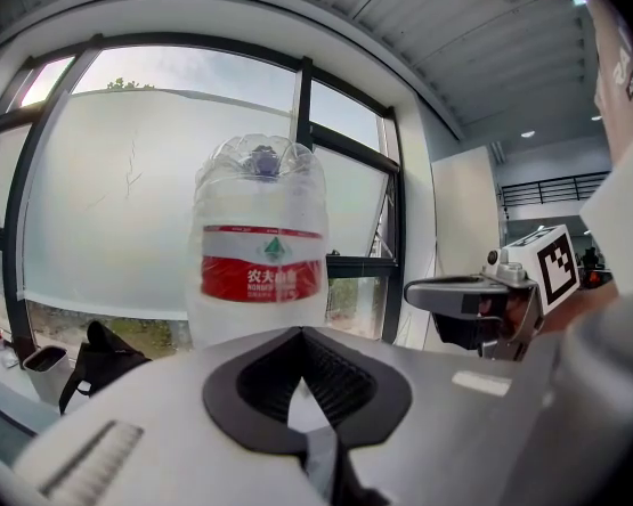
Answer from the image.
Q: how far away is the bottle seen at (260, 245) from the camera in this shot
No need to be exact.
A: 0.2 m
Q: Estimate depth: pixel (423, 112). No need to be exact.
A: 1.2 m
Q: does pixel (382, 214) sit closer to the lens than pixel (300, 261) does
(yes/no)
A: no
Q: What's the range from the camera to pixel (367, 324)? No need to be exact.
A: 1.4 m
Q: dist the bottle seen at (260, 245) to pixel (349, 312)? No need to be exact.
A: 1.3 m
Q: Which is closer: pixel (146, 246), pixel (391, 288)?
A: pixel (146, 246)
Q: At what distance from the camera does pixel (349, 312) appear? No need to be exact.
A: 1.3 m
